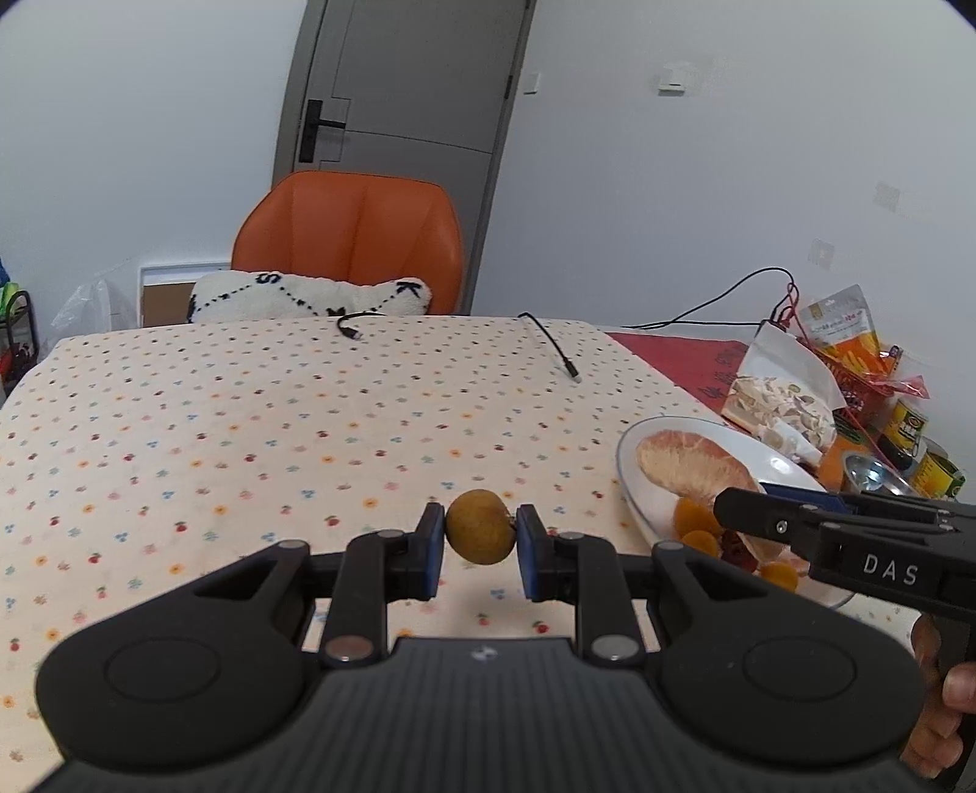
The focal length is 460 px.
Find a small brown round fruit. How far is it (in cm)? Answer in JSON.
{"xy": [479, 532], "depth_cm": 14.3}
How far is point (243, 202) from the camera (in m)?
1.332
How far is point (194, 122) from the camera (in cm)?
108.6
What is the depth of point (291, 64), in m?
1.128
